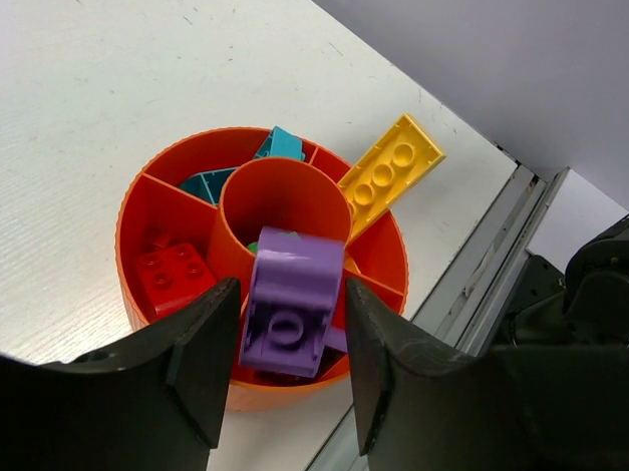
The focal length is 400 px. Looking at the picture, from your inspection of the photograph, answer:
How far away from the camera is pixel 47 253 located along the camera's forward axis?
0.25m

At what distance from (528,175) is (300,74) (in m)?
0.31

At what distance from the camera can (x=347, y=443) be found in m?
0.25

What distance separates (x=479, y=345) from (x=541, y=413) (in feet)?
1.05

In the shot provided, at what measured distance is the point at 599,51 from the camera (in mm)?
434

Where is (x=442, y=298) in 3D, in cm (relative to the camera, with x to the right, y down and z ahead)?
(11.4, 5.6, 35.1)

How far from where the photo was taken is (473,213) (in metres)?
0.41

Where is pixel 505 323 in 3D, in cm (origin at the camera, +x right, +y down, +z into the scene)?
(16.1, 7.4, 33.4)

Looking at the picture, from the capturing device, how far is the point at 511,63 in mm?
487

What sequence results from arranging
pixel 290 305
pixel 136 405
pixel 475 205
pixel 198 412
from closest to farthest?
pixel 136 405
pixel 198 412
pixel 290 305
pixel 475 205

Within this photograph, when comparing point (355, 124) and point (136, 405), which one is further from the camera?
point (355, 124)

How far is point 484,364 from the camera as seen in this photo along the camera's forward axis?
40 mm

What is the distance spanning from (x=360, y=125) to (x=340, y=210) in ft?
0.81

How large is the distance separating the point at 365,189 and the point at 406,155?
31mm

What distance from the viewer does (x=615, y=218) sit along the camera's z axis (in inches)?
18.85

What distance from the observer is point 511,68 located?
1.605 feet

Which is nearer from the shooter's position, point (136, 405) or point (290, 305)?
point (136, 405)

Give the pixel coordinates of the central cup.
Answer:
[284, 196]

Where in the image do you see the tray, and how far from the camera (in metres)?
[143, 187], 0.193 metres
